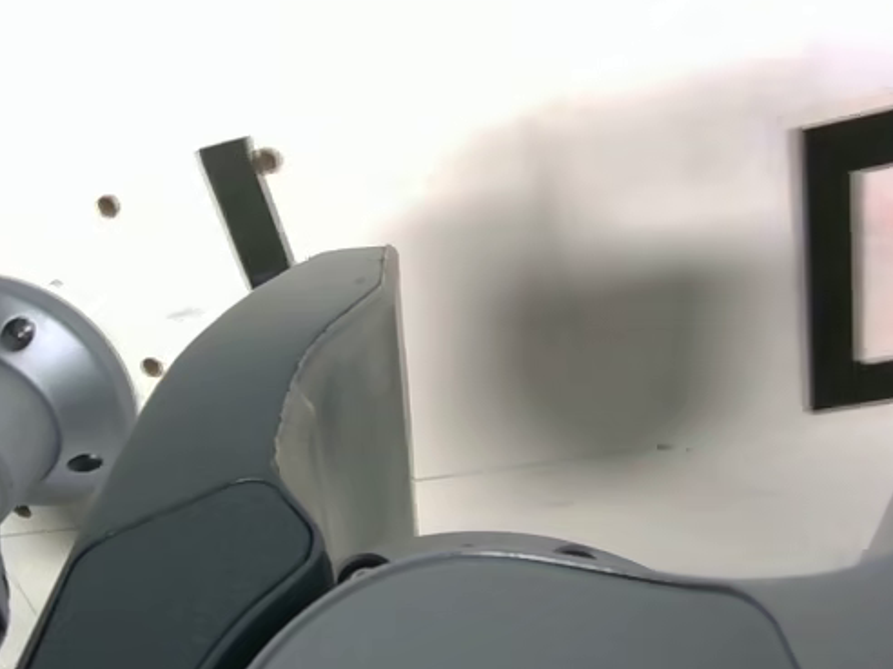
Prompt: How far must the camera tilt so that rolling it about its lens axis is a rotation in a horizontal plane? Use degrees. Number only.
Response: 26

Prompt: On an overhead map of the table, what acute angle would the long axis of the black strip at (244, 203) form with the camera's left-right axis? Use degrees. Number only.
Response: 77

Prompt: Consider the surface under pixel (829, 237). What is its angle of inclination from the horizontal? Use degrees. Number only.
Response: 0

